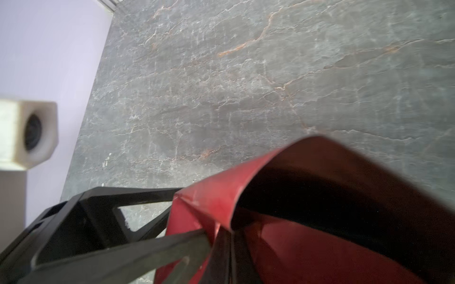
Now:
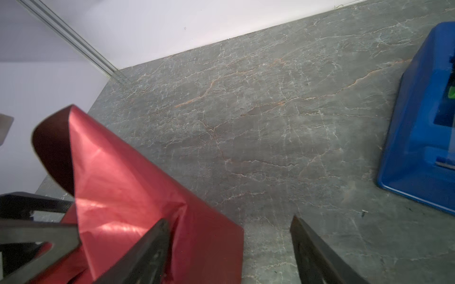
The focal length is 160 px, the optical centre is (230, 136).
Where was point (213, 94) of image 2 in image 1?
[275, 35]
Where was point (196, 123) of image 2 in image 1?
[255, 78]
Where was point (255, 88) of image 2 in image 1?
[345, 25]
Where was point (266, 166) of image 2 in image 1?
[371, 138]
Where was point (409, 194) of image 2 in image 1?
out of view
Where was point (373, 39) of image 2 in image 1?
out of view
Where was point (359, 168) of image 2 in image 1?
out of view
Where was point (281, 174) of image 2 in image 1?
[394, 149]
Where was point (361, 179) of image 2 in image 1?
out of view
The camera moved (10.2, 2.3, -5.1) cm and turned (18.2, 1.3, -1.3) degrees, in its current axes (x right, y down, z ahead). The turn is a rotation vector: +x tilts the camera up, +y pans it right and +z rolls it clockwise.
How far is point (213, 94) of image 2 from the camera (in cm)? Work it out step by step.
Match in image 1: (275, 35)
Lens distortion: small, but non-square pixels can throw off triangulation
Estimated depth: about 33.7 cm
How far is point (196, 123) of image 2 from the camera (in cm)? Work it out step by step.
Match in image 1: (255, 78)
Lens distortion: small
With the camera's turn undone = (255, 78) rotated by (-18.2, -1.3, 1.3) degrees = (251, 132)
Shift in x = 251 - 196 = 55 px
Pixels from centre = 251 - 230 = 21 px
Depth = (focal length * move right - pixels from centre * move ahead) / shift = (160 * 10.2 - 21 * (-5.1)) / 55 = (1632 - (-107.1)) / 55 = 1739.1 / 55 = 31.6 cm
